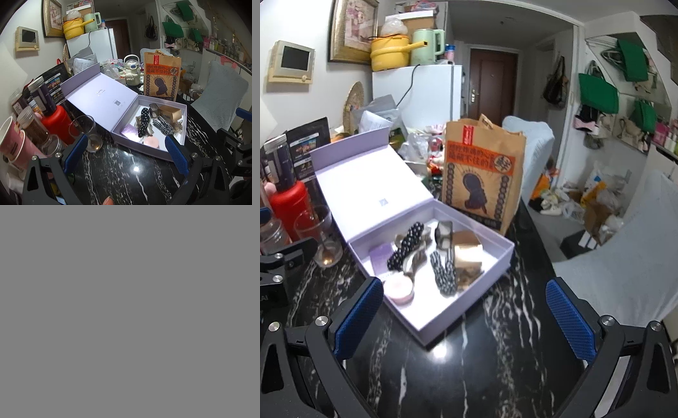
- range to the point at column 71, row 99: 316 mm
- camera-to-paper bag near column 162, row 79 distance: 364 mm
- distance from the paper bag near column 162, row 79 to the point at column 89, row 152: 395 mm
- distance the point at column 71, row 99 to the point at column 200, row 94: 1702 mm
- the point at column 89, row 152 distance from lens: 297 mm
